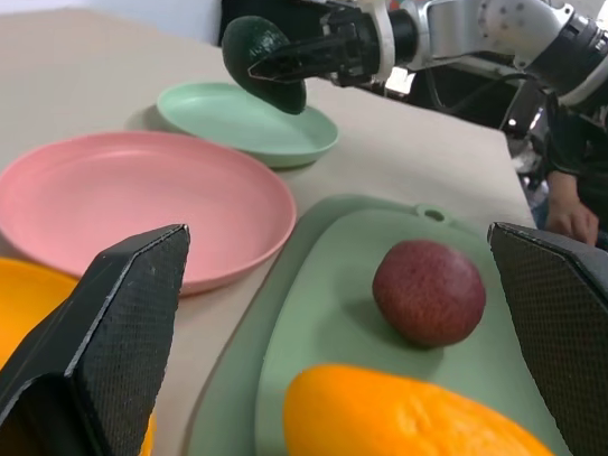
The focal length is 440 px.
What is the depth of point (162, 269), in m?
0.085
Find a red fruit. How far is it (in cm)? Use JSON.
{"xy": [428, 288], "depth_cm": 23.0}
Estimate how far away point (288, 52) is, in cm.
33.6
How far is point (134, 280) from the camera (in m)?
0.072
